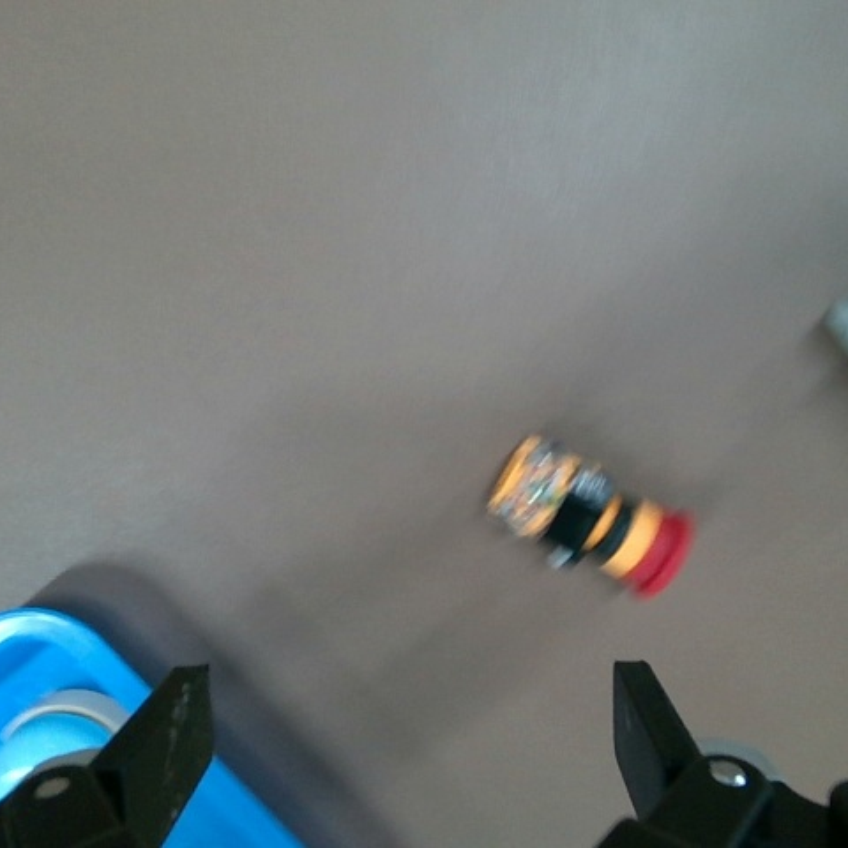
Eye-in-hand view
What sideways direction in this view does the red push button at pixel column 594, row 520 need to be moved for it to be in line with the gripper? left
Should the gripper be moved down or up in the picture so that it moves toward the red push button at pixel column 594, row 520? up
